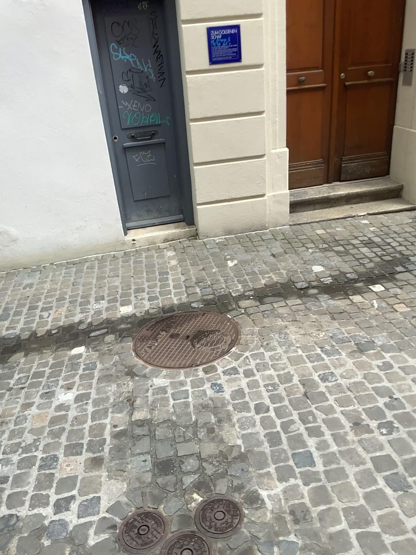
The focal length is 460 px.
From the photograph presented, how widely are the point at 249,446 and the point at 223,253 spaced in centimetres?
226

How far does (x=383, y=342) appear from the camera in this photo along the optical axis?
272 cm

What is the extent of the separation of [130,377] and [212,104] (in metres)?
2.47

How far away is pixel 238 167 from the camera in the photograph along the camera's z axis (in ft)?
13.9

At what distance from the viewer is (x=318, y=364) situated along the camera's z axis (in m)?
2.58

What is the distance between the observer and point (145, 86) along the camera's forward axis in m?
4.09

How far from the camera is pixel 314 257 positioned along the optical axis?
394 cm

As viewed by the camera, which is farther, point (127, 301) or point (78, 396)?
point (127, 301)

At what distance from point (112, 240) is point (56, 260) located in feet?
1.79

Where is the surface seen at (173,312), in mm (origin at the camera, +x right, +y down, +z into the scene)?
(-245, 296, 3359)

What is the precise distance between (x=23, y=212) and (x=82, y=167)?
67 centimetres

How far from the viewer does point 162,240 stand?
14.6 ft

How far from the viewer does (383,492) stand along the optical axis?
178 centimetres

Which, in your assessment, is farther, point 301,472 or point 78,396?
point 78,396

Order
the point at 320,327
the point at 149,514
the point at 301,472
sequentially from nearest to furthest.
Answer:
the point at 149,514 < the point at 301,472 < the point at 320,327

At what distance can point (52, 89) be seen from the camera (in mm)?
3711

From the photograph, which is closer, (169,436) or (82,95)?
(169,436)

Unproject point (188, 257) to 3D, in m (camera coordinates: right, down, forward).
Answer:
(-0.17, -0.12, 4.11)

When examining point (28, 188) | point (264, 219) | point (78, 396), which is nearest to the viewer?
point (78, 396)

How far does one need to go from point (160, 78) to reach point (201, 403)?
2.95 m

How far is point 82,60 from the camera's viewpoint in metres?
3.67

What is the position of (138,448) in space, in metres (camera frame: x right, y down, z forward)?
(-0.32, 0.82, 2.13)

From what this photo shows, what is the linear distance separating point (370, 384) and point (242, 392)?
0.66m
